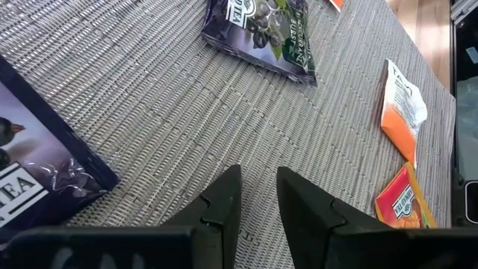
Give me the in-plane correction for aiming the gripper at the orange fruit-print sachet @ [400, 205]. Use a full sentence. In the plane normal to the approach direction, the tool must move to align with the orange fruit-print sachet @ [400, 205] by 0.108m to the right and 0.053m down.
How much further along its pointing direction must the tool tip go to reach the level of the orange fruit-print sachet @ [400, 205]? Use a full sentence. The remaining forward travel before the fingers are even with the orange fruit-print sachet @ [400, 205] is 0.053m.
